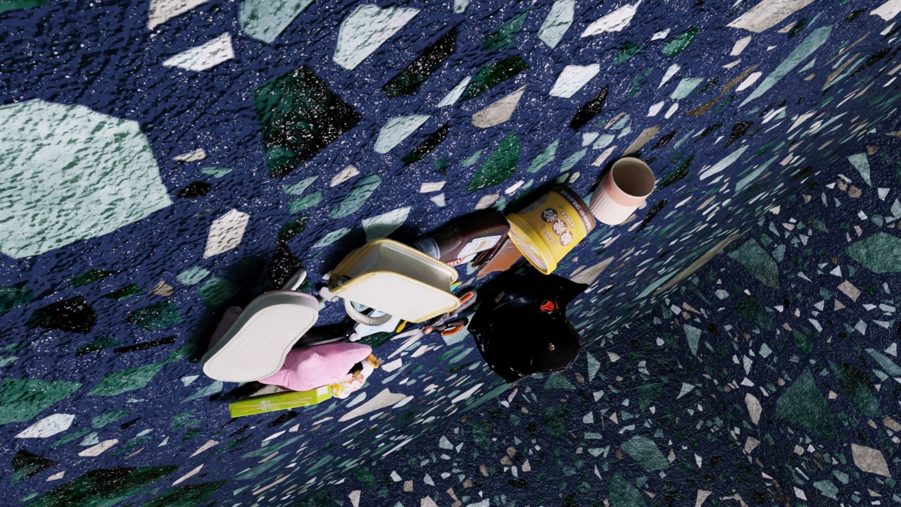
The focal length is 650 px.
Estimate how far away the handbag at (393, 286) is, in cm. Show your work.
Edges: (327, 283), (457, 278)
True size parallel to the image plane ≈ 18.6 cm
Size in pixels = √((457 − 327)² + (283 − 278)²) = 130 px
Depth = focal length × true size ÷ size in pixels = 650 × 18.6 ÷ 130 = 93.0 cm
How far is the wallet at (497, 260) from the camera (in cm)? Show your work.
Edges: (476, 277), (513, 242)
True size parallel to the image plane ≈ 9.3 cm
Size in pixels = √((513 − 476)² + (277 − 242)²) = 51 px
Depth = focal length × true size ÷ size in pixels = 650 × 9.3 ÷ 51 = 118.5 cm
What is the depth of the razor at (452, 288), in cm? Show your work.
Edges: (461, 280), (438, 319)
True size parallel to the image plane ≈ 8.6 cm
Size in pixels = √((461 − 438)² + (319 − 280)²) = 45 px
Depth = focal length × true size ÷ size in pixels = 650 × 8.6 ÷ 45 = 124.2 cm
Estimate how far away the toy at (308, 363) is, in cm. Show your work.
Edges: (258, 381), (371, 349)
True size parallel to the image plane ≈ 20.0 cm
Size in pixels = √((371 − 258)² + (381 − 349)²) = 117 px
Depth = focal length × true size ÷ size in pixels = 650 × 20.0 ÷ 117 = 111.1 cm
